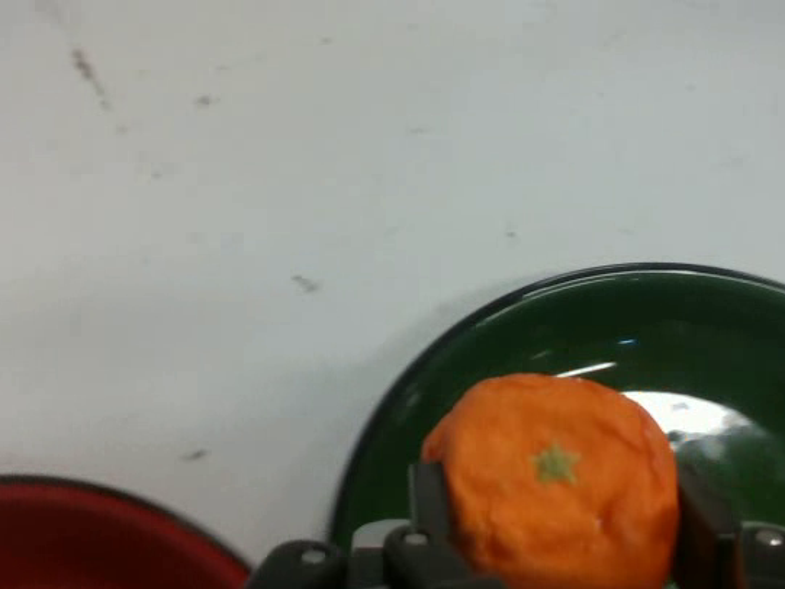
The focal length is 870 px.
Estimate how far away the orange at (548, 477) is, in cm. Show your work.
Real span ≈ 5.1 cm
Edges: (459, 398), (665, 581)
Apparent span = √((665 - 459)² + (581 - 398)²) = 276 px
Depth = focal length × real span / apparent span = 870 × 5.1 / 276 = 16.1 cm
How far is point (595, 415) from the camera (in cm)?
16.9
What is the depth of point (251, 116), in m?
0.377
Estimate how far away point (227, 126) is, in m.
0.375
